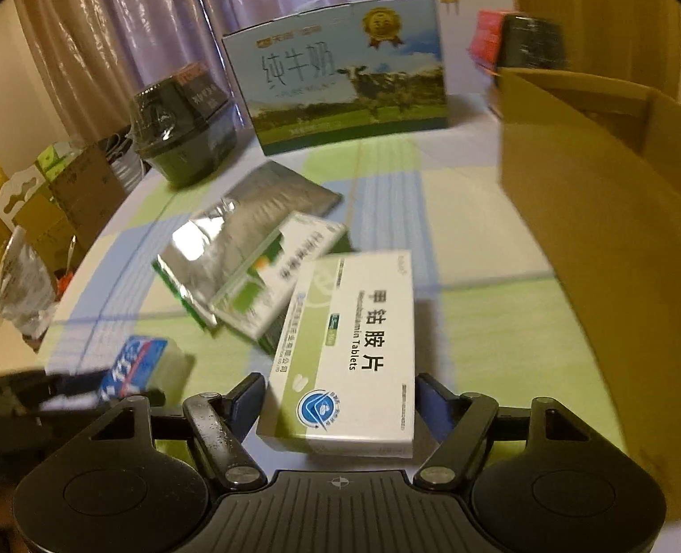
Could you check if the surface at x=399, y=75 is closer to the camera than 0.79 metres? -> yes
How much more depth does the surface at x=99, y=171 have than the surface at x=92, y=451? -> around 0.952 metres
Determine whether the surface at x=550, y=89 or the surface at x=371, y=441 is closer to the camera. -> the surface at x=371, y=441
Tell me the distance between the surface at x=466, y=365 and the surface at x=99, y=171. -> around 1.378 metres
Please report the distance between the lens and the surface at x=554, y=200. -> around 0.205 metres
Depth reading at the surface at x=466, y=365? -> around 0.197 metres
